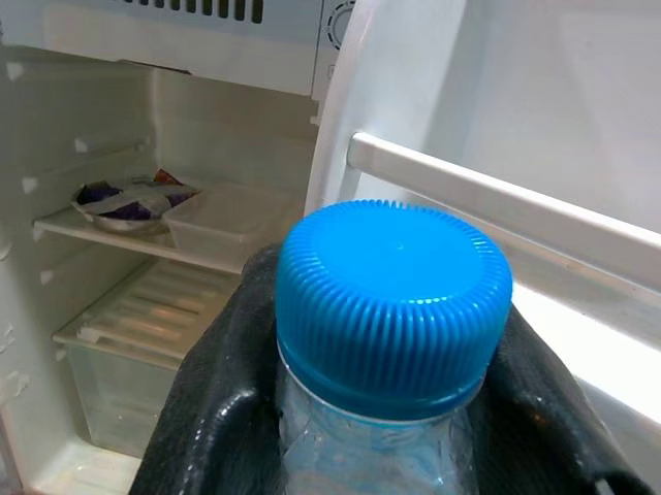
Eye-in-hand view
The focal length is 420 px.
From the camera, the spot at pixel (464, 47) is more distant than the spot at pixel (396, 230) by 4.7 inches.
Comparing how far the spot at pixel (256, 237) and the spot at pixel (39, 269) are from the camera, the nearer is the spot at pixel (256, 237).
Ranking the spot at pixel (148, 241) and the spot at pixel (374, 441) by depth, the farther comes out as the spot at pixel (148, 241).
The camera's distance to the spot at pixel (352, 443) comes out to 2.4 inches.
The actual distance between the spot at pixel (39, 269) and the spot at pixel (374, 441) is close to 24.3 inches.
